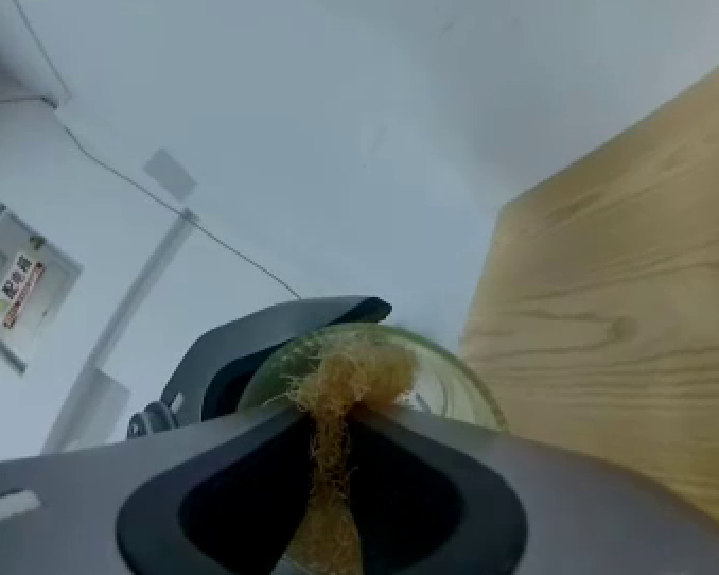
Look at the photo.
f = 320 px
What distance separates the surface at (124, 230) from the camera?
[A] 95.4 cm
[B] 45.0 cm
[A]
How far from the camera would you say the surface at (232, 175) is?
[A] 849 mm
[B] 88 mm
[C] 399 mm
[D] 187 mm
[A]
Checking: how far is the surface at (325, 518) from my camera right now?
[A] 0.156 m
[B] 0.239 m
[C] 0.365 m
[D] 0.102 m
[D]
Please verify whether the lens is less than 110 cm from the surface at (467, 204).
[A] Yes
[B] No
[A]
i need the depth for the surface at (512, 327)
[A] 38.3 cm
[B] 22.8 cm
[A]
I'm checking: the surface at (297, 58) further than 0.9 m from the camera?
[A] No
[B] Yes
[A]
